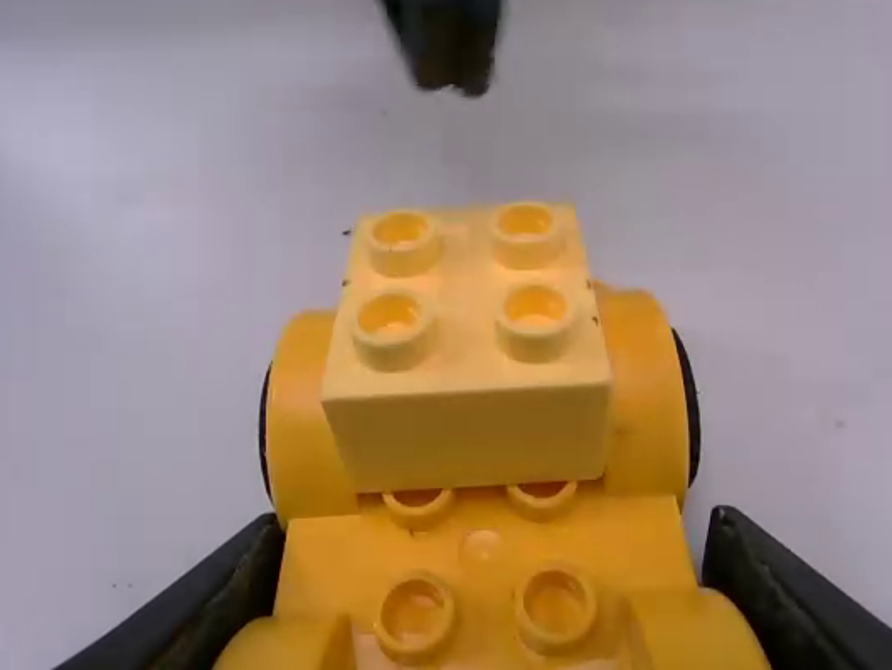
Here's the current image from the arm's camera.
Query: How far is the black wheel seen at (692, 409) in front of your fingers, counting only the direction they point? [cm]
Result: About 0.8 cm
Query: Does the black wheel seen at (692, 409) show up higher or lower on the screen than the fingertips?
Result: Higher
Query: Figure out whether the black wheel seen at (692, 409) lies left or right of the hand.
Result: Right
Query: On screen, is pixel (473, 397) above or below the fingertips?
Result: Above
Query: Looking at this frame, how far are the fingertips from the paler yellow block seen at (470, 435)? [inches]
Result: About 1.2 in
